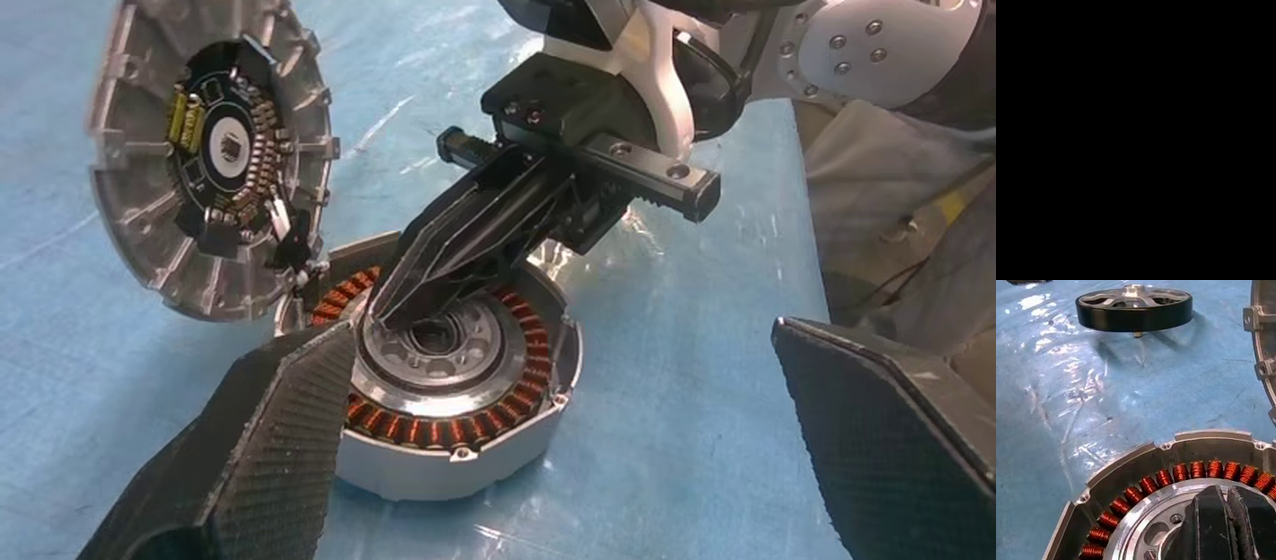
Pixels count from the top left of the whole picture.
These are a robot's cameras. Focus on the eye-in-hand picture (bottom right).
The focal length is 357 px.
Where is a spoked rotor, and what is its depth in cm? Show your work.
Location: (1134, 308)
Edge pixels: (1076, 308), (1192, 308)
Size in pixels = 1192 − 1076 = 116 px
Physical size ≈ 8.0 cm
Depth = focal length × physical size ÷ size in pixels = 357 × 8.0 ÷ 116 = 24.6 cm
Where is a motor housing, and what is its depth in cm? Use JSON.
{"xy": [1104, 538], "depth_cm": 11.6}
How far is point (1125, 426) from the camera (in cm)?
19.3
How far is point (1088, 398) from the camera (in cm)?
21.8
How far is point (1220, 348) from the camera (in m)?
0.232
